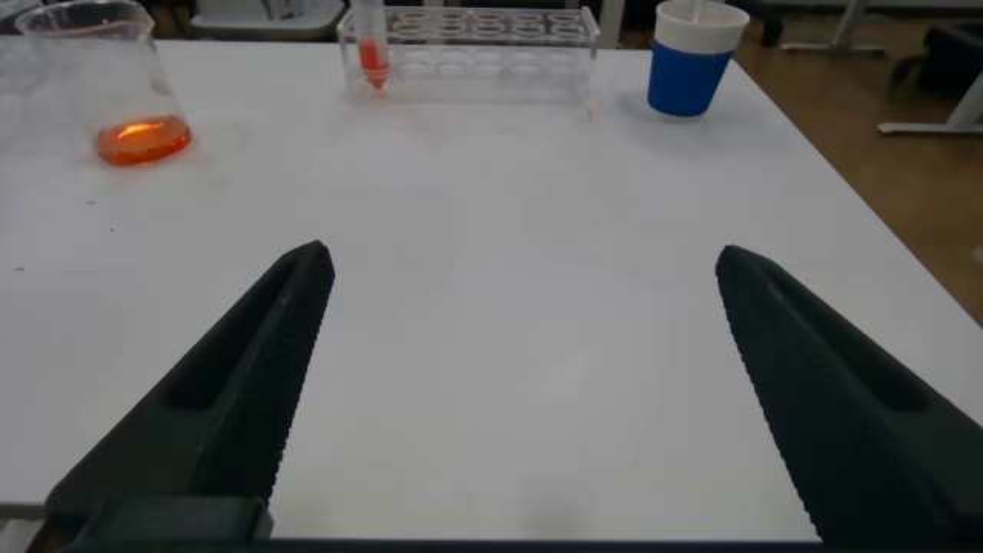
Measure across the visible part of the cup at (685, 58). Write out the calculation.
True size ≈ 6.4 cm
Edge pixels: (653, 55), (727, 62)
Size in the image = √((727 − 653)² + (62 − 55)²) = 74 px
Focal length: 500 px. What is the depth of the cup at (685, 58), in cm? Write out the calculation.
Depth = focal length × true size ÷ size in the image = 500 × 6.4 ÷ 74 = 43.2 cm
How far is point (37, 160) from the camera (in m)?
0.42
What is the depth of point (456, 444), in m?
0.24
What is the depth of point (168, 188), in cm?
39.5
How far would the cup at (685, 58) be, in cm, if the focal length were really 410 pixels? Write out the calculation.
Depth = focal length × true size ÷ size in the image = 410 × 6.4 ÷ 74 = 35.5 cm
